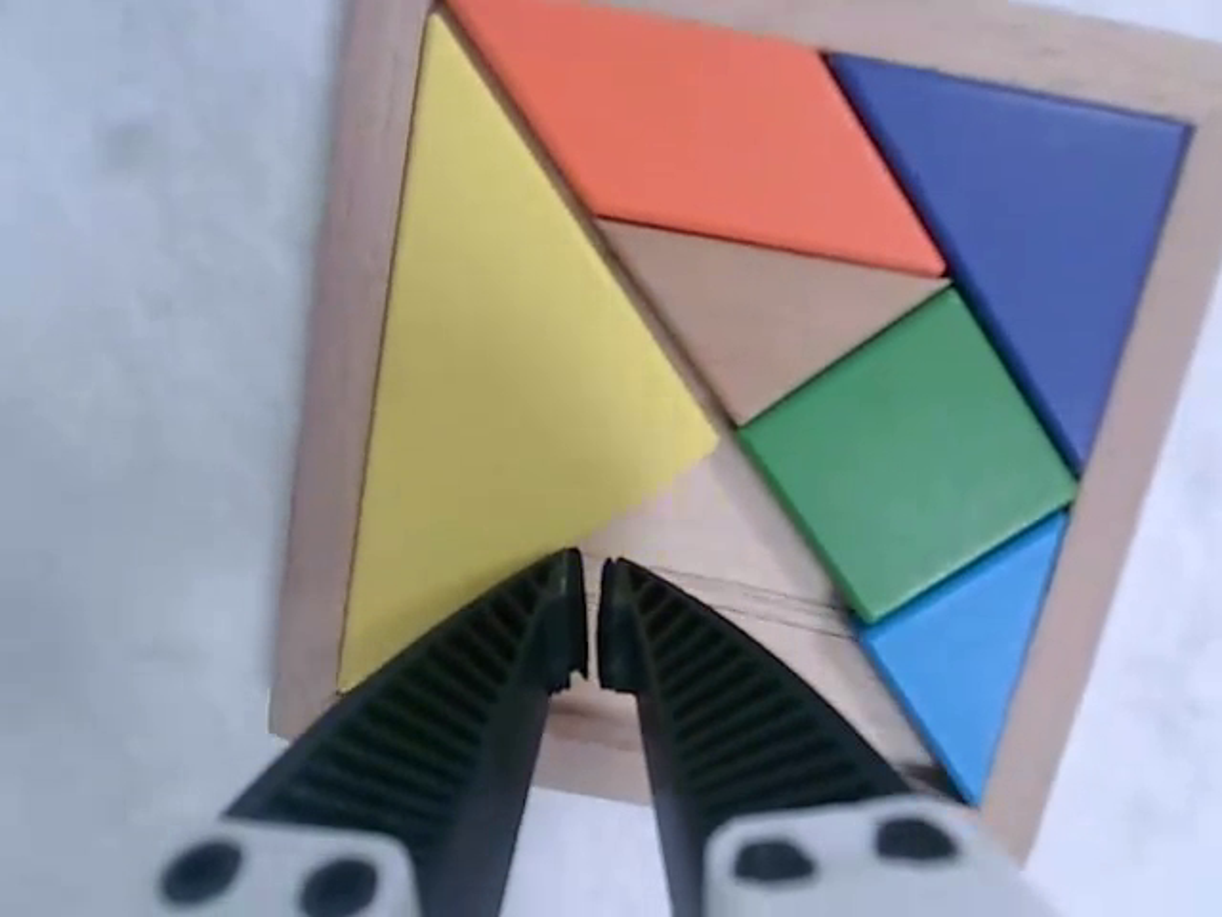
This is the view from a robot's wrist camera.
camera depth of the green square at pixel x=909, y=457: 12 cm
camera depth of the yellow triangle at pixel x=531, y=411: 13 cm
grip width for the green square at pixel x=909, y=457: 4 cm
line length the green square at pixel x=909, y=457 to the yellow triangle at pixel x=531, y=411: 6 cm
